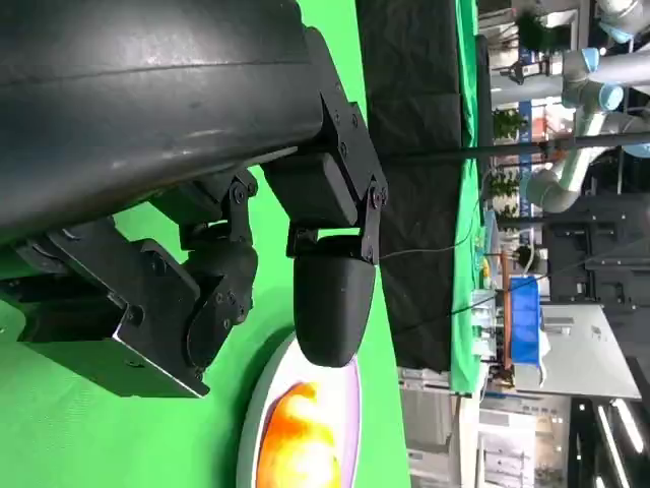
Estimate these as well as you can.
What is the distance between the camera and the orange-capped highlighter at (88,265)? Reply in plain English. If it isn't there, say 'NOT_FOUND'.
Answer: NOT_FOUND
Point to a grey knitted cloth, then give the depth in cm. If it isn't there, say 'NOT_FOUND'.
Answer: NOT_FOUND
